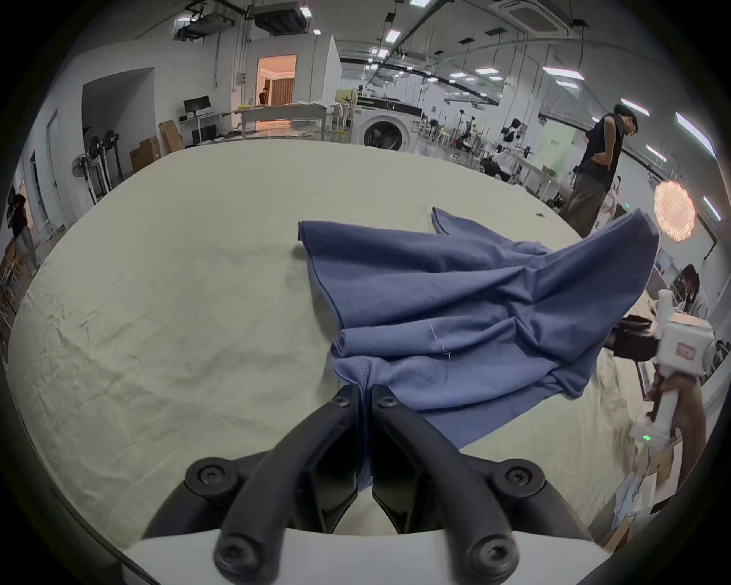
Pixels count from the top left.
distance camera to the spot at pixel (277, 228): 27.1 cm
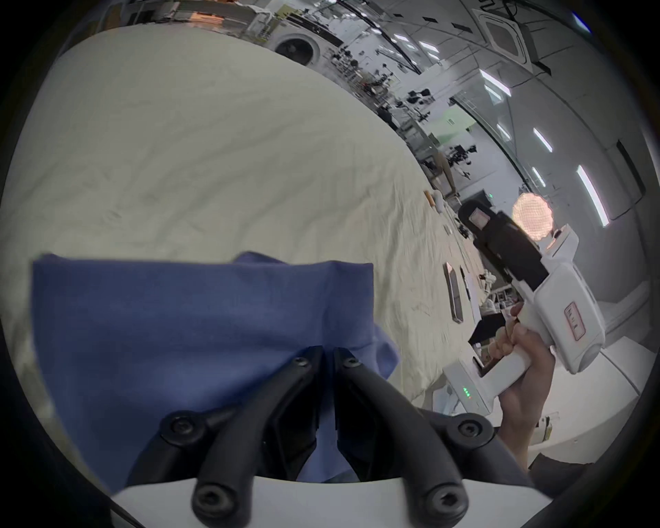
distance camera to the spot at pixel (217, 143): 15.4 cm
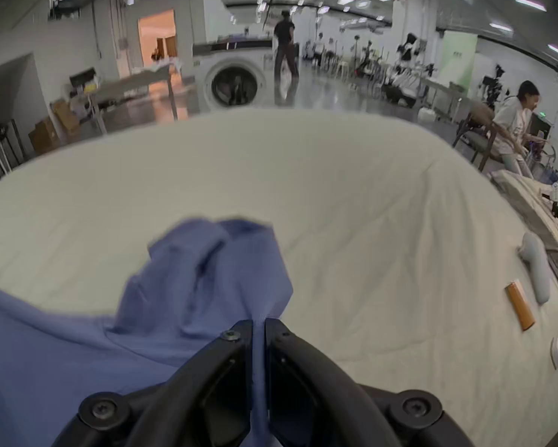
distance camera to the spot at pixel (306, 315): 15.9 cm
